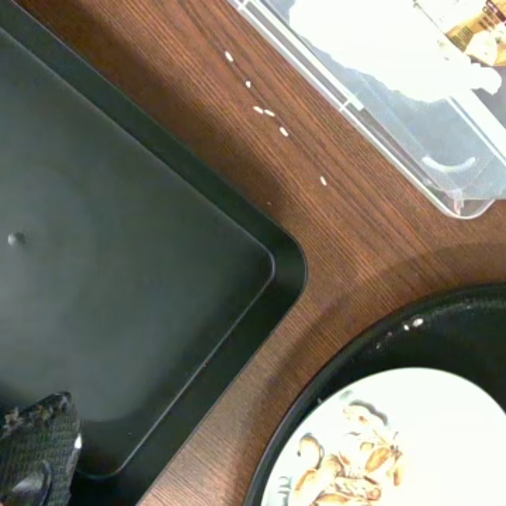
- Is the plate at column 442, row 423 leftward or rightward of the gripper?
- Right.
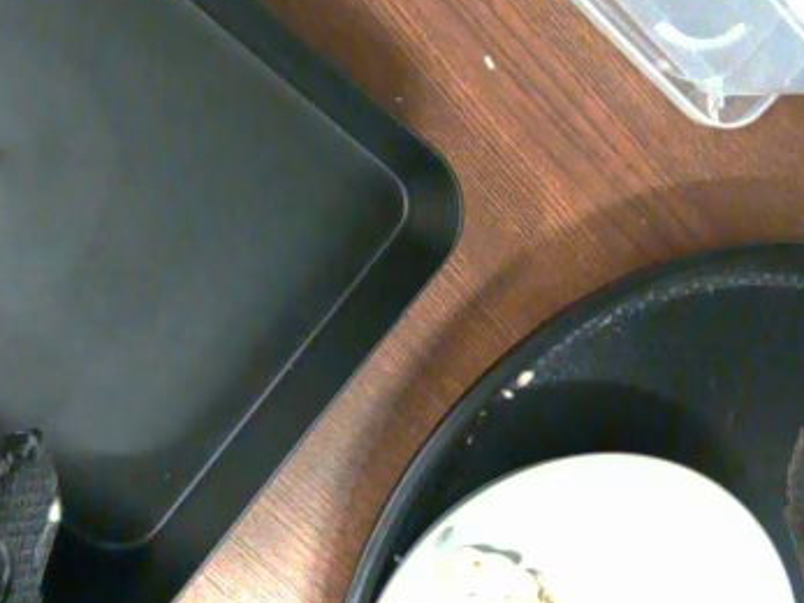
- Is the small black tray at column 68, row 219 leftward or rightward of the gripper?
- Left.
